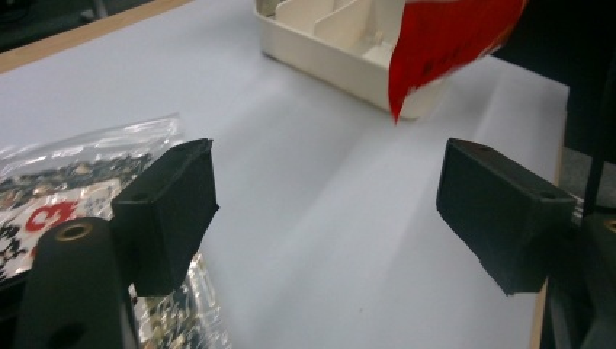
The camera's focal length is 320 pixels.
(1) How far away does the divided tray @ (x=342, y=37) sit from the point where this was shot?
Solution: about 38.2cm
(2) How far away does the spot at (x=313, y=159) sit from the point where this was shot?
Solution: about 28.4cm
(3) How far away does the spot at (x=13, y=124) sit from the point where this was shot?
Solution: about 27.1cm
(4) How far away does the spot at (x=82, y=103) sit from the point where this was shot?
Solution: about 29.7cm
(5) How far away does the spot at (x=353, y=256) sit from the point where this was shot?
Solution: about 22.8cm
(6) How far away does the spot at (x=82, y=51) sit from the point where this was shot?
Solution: about 35.2cm
